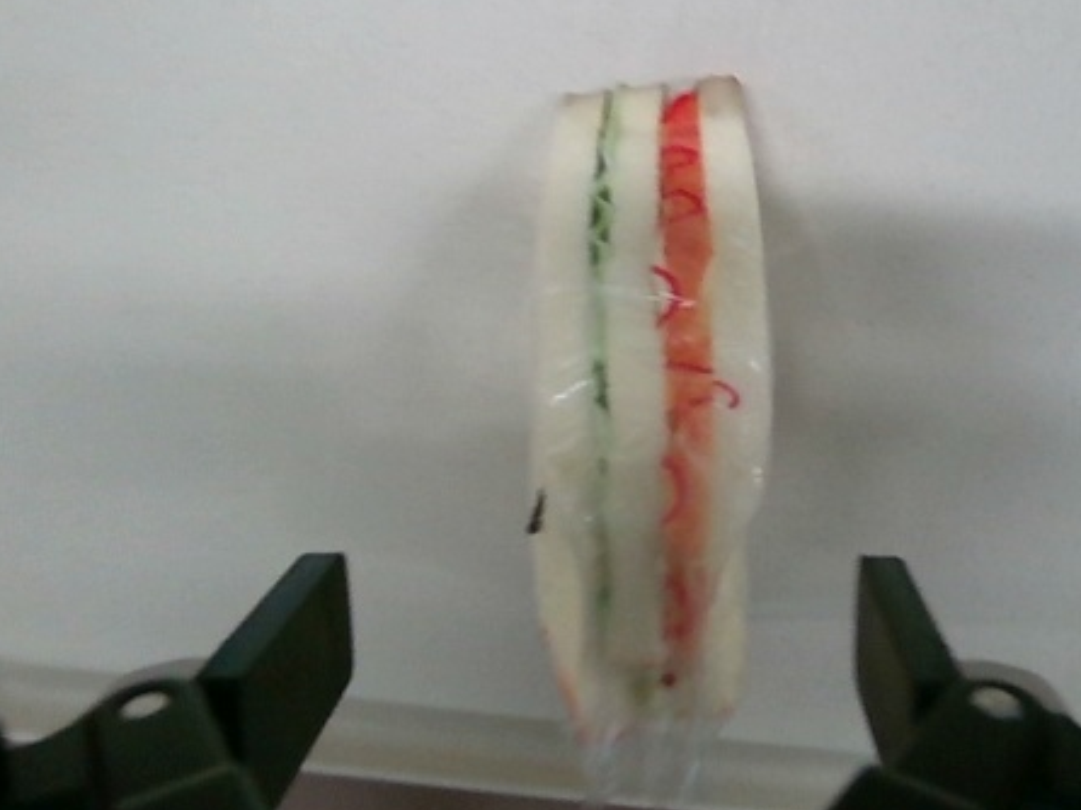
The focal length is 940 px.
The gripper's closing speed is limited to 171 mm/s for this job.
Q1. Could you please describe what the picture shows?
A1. The picture shows a sandwich with green and orange-red fillings in clear plastic wrapping, resting on a whitish surface, with the dark fingers of a gripper visible at the lower left and lower right.

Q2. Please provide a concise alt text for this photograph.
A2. A wrapped sandwich on a pale surface, seen between two dark gripper fingers.

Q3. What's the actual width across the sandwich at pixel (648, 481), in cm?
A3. 5.0

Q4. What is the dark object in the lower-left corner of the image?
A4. It is one of the gripper's fingers.

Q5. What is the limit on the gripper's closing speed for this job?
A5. 171 mm/s

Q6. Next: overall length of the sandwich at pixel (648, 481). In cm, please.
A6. 15.1

